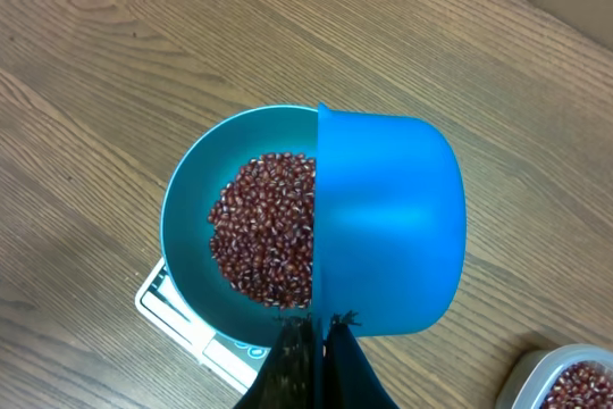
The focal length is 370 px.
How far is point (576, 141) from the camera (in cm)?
36.1
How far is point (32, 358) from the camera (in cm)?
33.7
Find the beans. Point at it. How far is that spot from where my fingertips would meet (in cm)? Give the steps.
Where the fingertips would meet: pixel (325, 338), depth ≈ 9.5 cm
Beans: pixel (259, 232), depth ≈ 29.3 cm
Ahead = object depth − fingertip depth = 29.3 − 9.5 = 19.8 cm
Right of the fingertips ≈ -5.3 cm
Down from the fingertips ≈ -1.1 cm
Straight-line distance = √(ahead² + right² + down²) = √(19.8² + (-5.3)² + (-1.1)²) = 20.5 cm
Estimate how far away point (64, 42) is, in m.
0.380
